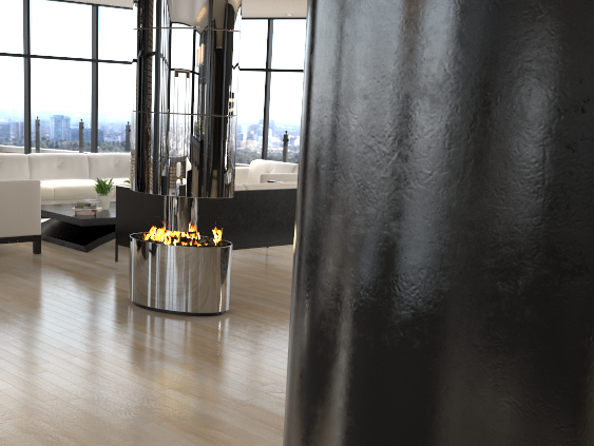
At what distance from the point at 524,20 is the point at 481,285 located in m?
0.50

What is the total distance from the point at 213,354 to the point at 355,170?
4.14 metres

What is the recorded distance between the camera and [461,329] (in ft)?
6.13

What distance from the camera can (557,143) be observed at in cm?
182

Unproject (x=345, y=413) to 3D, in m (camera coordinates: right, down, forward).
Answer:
(0.10, 0.41, 1.98)

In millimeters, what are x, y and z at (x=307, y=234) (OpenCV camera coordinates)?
(22, 26, 2033)

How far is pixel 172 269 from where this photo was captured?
6.89 meters

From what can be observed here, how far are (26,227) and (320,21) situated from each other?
770 centimetres

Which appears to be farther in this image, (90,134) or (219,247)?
(90,134)

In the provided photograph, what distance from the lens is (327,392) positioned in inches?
78.8

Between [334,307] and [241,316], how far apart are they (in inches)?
200

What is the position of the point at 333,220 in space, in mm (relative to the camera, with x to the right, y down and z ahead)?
(76, -3, 1965)

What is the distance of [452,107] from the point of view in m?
1.83

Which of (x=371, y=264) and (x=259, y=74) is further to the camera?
(x=259, y=74)

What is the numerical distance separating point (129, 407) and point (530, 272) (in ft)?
11.0

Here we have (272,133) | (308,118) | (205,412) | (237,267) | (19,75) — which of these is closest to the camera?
(308,118)

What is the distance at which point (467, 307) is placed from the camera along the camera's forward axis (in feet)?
6.11

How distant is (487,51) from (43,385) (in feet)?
12.8

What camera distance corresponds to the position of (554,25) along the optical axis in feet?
5.87

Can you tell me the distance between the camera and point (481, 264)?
6.06ft

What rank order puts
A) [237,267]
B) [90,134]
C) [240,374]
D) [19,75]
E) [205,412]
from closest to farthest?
[205,412] → [240,374] → [237,267] → [19,75] → [90,134]

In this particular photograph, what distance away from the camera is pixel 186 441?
435 centimetres
